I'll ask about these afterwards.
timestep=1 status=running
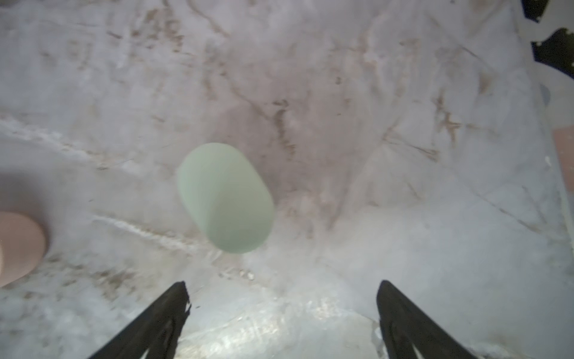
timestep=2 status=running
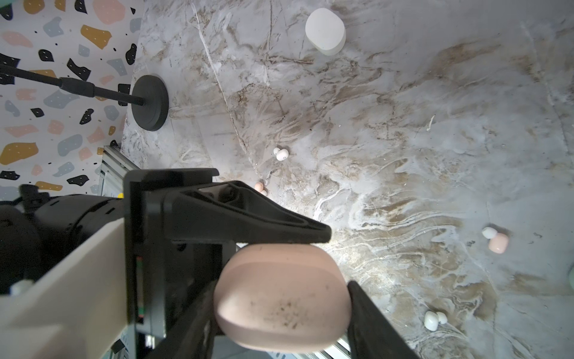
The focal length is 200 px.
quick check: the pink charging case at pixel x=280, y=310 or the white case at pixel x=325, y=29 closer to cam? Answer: The nearer one is the pink charging case.
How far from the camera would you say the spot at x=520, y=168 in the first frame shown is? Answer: About 13.4 centimetres.
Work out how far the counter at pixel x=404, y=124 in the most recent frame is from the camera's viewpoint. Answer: Close to 26.2 centimetres.
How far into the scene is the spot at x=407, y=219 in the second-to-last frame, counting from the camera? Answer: Around 13.4 centimetres.
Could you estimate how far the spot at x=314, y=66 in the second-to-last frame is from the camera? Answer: It's roughly 12.9 centimetres from the lens.
